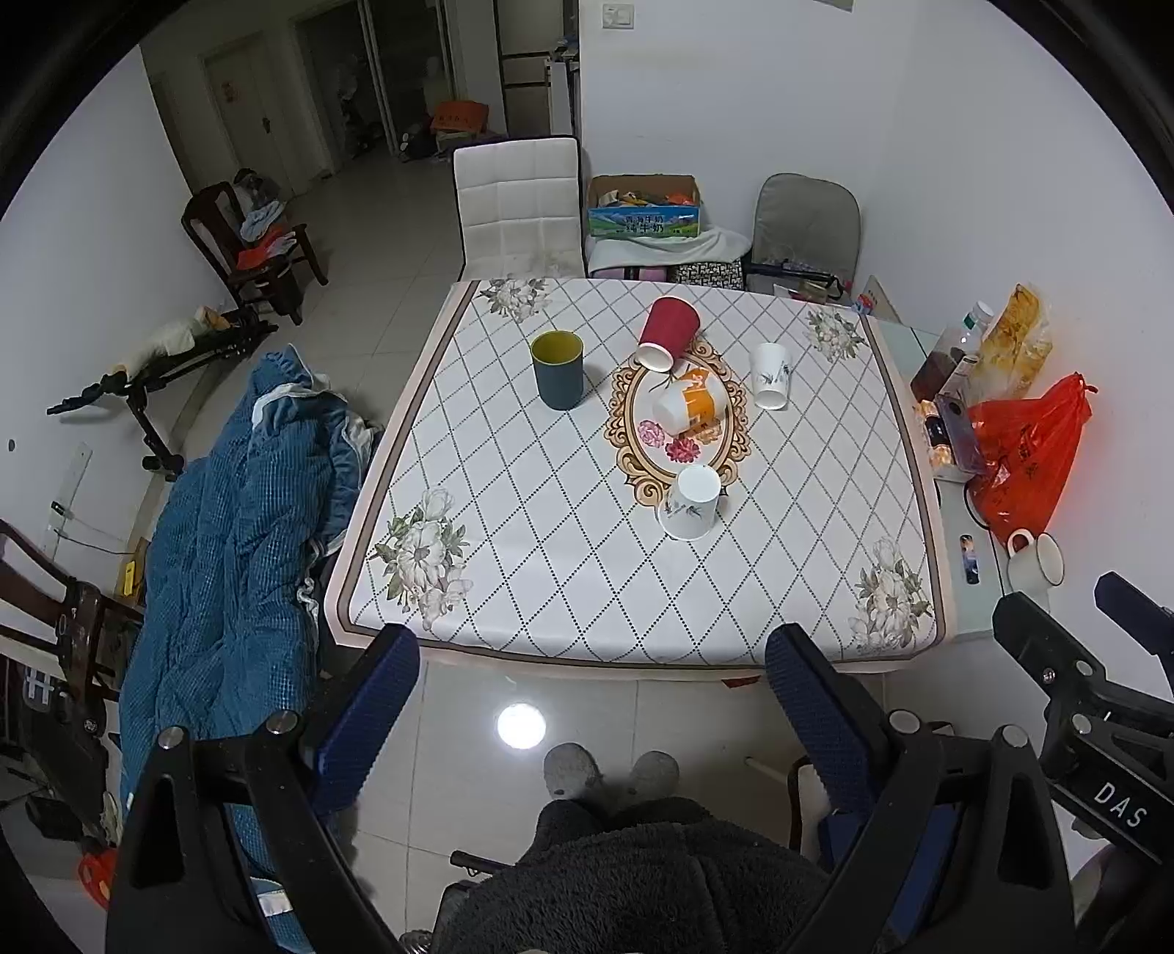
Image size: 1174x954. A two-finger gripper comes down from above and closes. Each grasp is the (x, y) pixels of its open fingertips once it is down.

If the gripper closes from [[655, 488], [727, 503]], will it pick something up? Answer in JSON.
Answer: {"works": true}

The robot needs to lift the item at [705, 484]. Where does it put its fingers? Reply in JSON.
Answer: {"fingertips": [[661, 488], [721, 511]]}

